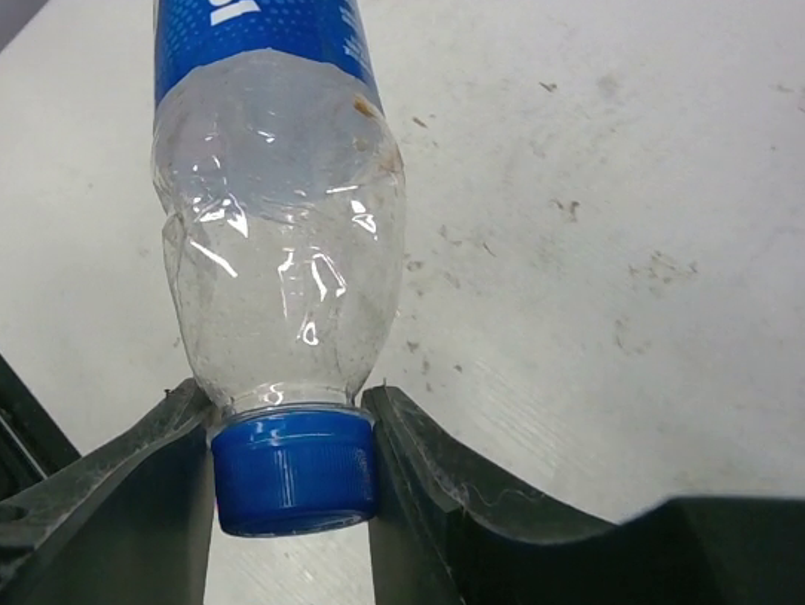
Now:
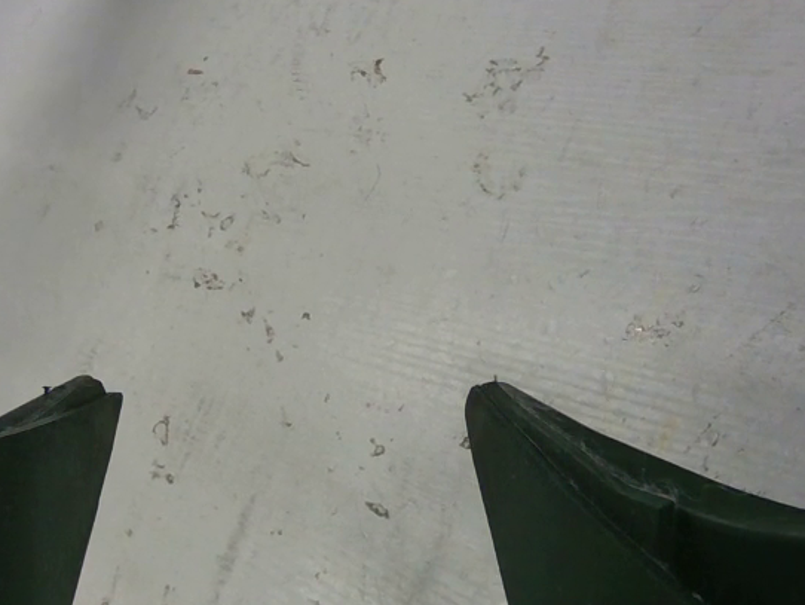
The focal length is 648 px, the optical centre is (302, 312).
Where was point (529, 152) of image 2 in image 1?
[657, 333]
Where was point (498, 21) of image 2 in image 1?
[672, 225]
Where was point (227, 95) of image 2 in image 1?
[443, 161]
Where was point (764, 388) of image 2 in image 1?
hidden
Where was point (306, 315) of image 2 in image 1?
[458, 368]
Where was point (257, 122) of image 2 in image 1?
[462, 198]
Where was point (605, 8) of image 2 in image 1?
[747, 259]
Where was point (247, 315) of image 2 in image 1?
[410, 346]
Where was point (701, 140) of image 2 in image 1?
[767, 383]
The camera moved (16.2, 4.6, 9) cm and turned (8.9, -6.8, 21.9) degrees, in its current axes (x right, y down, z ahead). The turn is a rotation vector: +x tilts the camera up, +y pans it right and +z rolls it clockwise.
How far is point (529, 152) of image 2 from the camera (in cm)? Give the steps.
In image 1: (657, 333)
Lens distortion: small
Without the rotation = (657, 333) rotated by (-8.9, 6.8, -21.9) degrees = (763, 277)
Disparity in x = 763 - 529 = 234 px
Pixels from centre = 763 - 302 = 461 px
Depth = (focal length * move right - pixels from centre * move ahead) / disparity = (648 * 16.2 - 461 * 9) / 234 = (10497.6 - 4149) / 234 = 6348.6 / 234 = 27.1 cm
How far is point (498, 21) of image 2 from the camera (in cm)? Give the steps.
In image 1: (672, 225)
Lens distortion: small
Without the rotation = (672, 225) rotated by (-8.9, 6.8, -21.9) degrees = (724, 169)
Disparity in x = 724 - 498 = 226 px
Pixels from centre = 724 - 302 = 422 px
Depth = (focal length * move right - pixels from centre * move ahead) / disparity = (648 * 16.2 - 422 * 9) / 226 = (10497.6 - 3798) / 226 = 6699.6 / 226 = 29.6 cm
